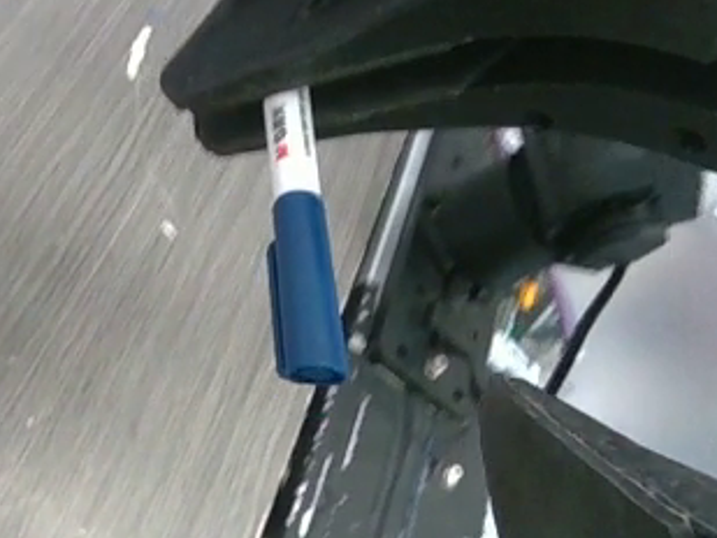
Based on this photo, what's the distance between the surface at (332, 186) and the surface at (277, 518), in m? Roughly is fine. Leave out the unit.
0.18
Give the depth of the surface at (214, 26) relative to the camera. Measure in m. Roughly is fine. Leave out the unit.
0.21
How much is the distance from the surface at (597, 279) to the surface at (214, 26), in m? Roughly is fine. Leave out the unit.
0.44
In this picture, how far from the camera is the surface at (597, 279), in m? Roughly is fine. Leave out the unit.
0.60
